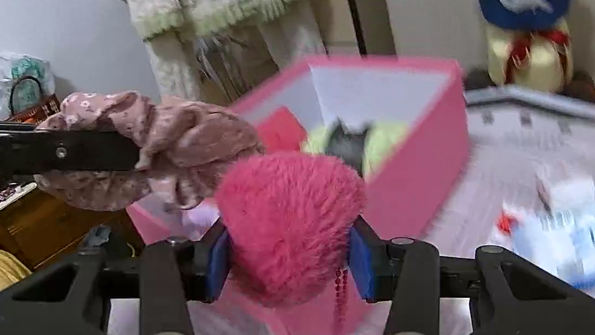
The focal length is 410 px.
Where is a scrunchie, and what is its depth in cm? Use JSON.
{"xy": [187, 141], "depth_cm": 18.8}
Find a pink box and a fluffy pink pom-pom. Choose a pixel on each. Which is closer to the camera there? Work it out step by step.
Pink box: at (355, 90), depth ≈ 47.9 cm
Fluffy pink pom-pom: at (288, 208), depth ≈ 12.9 cm
Compare the depths: 12.9 < 47.9
Answer: fluffy pink pom-pom
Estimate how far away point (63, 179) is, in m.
0.180
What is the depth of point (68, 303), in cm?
6.4
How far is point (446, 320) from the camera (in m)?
0.262
